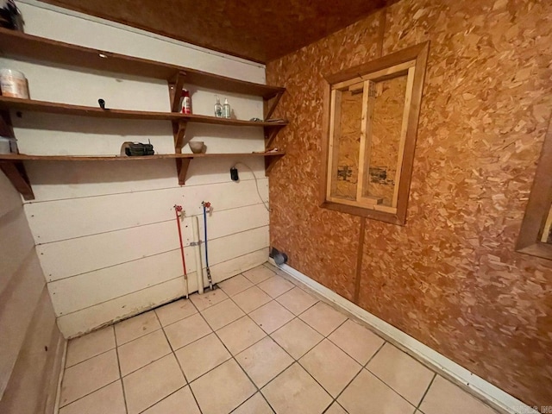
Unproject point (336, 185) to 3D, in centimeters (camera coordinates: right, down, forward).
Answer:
(55, -20, 194)

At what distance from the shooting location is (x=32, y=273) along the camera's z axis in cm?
132

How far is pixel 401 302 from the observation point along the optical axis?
1565 millimetres

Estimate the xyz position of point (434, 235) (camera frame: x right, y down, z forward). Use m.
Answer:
(0.98, 0.17, 1.34)

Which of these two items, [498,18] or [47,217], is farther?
[47,217]

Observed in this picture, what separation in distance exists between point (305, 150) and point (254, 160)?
2.08ft

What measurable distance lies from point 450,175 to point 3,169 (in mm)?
2540

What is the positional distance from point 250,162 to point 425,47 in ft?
5.45

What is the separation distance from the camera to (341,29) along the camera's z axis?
5.20 feet

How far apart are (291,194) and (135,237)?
147 cm

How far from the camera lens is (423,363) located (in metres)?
1.45

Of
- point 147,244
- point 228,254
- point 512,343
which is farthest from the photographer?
point 228,254

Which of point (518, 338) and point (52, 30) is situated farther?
point (52, 30)

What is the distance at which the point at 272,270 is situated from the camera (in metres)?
2.61

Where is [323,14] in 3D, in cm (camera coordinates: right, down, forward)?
(32, -127, 143)

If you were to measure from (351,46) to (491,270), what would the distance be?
1.66 meters

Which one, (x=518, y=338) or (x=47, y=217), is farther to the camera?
(x=47, y=217)

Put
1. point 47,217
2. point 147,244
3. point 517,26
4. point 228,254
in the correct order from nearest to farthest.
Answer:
1. point 517,26
2. point 47,217
3. point 147,244
4. point 228,254

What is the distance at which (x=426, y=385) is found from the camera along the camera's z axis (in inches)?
51.9

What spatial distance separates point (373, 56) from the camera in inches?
57.6

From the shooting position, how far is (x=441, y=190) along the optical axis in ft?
4.17

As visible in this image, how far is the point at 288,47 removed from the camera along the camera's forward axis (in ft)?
6.15

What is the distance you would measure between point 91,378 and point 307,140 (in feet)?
7.65
